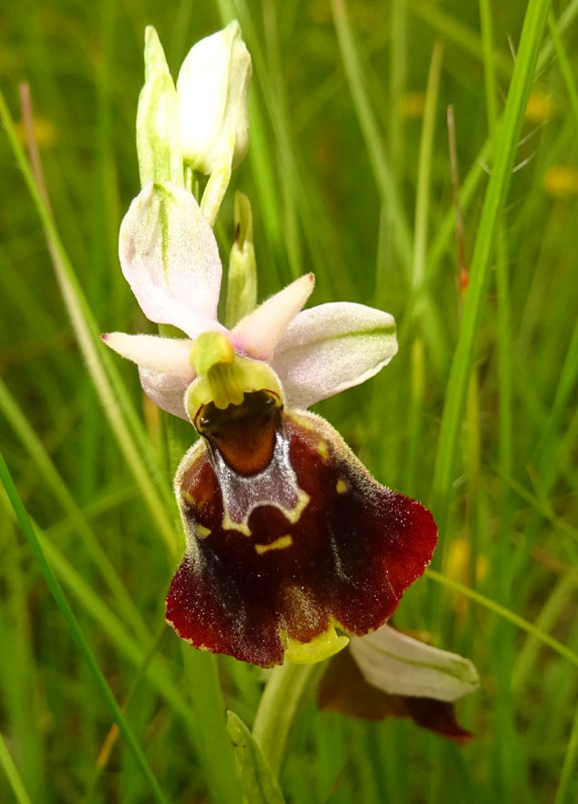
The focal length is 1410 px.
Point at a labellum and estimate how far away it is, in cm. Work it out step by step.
Position in the image: (286, 537)
Edge pixels: (212, 402), (343, 645)
Apparent span = sqrt((343 - 212)**2 + (645 - 402)**2) = 276 px
Real span ~ 1.7 cm
Depth = focal length * real span / apparent span = 1410 * 1.7 / 276 = 8.7 cm
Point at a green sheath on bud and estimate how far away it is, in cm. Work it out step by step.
Position in the image: (157, 118)
Edge pixels: (151, 25), (161, 180)
Apparent span = sqrt((161 - 151)**2 + (180 - 25)**2) = 155 px
Real span ~ 1.0 cm
Depth = focal length * real span / apparent span = 1410 * 1.0 / 155 = 9.1 cm
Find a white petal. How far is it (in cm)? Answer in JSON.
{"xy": [171, 258], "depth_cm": 8.8}
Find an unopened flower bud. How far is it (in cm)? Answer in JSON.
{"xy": [215, 101], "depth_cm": 9.4}
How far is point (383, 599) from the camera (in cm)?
8.4
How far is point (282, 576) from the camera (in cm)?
8.4
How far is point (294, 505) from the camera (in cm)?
8.6
